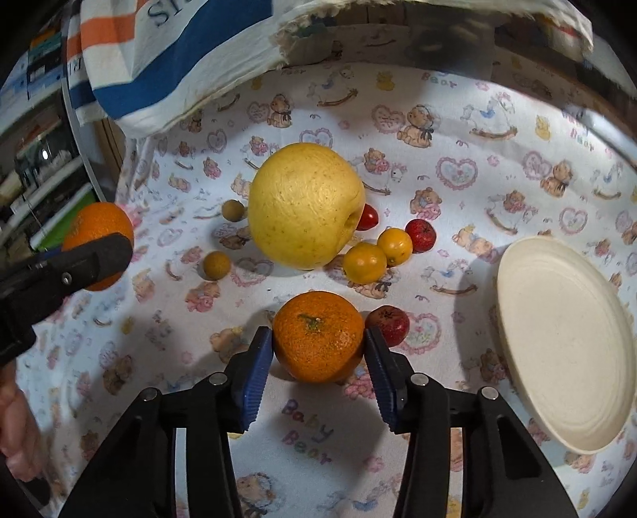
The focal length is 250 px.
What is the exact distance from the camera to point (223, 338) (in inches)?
5.94

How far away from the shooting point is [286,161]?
0.445ft

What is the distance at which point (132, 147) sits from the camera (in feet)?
1.083

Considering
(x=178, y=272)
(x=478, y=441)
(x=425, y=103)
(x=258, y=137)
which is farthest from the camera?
(x=258, y=137)

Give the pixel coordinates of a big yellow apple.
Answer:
(305, 205)

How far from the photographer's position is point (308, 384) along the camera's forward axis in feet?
0.418

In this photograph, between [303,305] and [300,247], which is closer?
[303,305]

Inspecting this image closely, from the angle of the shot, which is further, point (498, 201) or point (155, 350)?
point (498, 201)

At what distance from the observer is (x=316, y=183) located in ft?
0.436

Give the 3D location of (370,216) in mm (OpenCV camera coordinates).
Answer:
(45, -45, 208)

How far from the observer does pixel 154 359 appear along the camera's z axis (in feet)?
0.457

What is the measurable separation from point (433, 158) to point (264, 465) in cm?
24.0

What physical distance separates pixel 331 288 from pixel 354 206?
60 millimetres

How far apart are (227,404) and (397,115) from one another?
21.4 cm

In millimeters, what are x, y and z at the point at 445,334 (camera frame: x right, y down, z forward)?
(83, 43, 140)

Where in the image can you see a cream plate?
(565, 338)

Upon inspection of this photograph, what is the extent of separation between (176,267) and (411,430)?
0.225m

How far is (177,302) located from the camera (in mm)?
175

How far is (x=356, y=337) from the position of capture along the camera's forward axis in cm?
11.0

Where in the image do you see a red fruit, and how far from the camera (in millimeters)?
(387, 324), 128 millimeters
